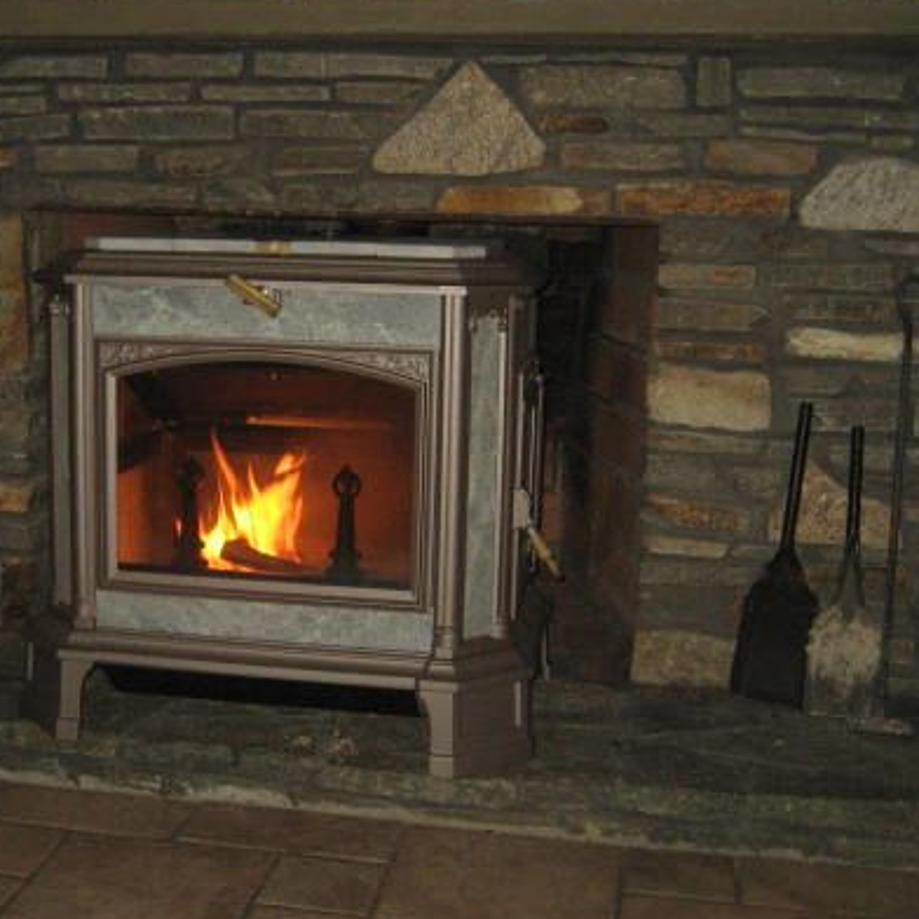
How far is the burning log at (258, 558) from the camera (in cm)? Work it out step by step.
Endpoints: (225, 544), (303, 573)
True span ~ 16.2 cm
Span in pixels = sqrt((303 - 225)**2 + (573 - 544)**2) = 83 px
Focal length ~ 1470 px
Depth = focal length * true span / span in pixels = 1470 * 16.2 / 83 = 286.9 cm
